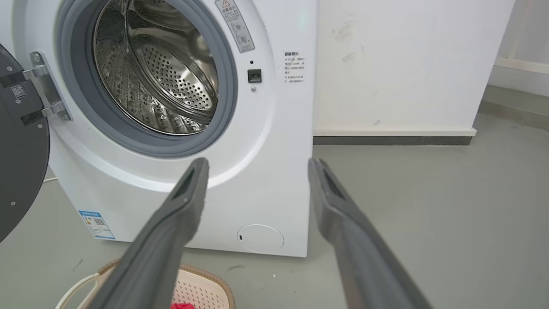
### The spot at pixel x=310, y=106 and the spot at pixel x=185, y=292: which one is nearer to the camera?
the spot at pixel x=310, y=106

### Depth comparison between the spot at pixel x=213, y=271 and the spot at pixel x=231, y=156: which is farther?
the spot at pixel x=213, y=271

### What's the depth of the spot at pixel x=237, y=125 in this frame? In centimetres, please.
about 47.5 cm

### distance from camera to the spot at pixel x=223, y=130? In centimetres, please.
about 48.8 cm

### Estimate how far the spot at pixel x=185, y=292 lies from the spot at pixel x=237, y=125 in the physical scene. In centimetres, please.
about 37.8 cm

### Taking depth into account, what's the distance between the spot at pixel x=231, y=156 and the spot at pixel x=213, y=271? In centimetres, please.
about 34.4 cm

